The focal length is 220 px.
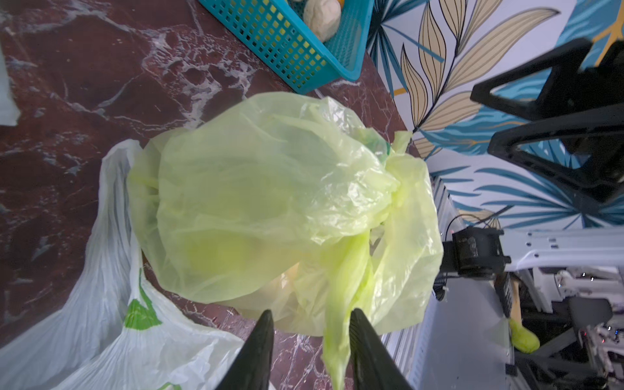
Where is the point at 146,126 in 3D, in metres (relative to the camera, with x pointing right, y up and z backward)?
(-0.171, 0.066, -0.226)

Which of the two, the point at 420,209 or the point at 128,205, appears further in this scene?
the point at 128,205

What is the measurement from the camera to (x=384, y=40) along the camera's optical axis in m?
0.62

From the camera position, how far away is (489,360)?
59.0 cm

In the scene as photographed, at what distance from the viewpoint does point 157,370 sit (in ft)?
0.50

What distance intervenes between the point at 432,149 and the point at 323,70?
0.53 meters

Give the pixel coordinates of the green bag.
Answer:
(269, 189)

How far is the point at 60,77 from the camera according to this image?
193 mm

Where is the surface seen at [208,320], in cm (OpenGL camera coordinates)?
(-10.2, -11.7, -21.6)

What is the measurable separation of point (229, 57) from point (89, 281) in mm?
293

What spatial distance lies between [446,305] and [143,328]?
595 millimetres

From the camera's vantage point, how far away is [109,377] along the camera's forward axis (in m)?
0.15

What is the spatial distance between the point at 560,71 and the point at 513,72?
3.4 centimetres

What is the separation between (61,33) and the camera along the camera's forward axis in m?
0.20

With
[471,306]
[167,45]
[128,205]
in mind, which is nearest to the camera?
[128,205]

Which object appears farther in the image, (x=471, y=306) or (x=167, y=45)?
(x=471, y=306)

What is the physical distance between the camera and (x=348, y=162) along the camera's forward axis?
0.13 meters

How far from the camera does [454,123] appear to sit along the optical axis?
0.62 metres
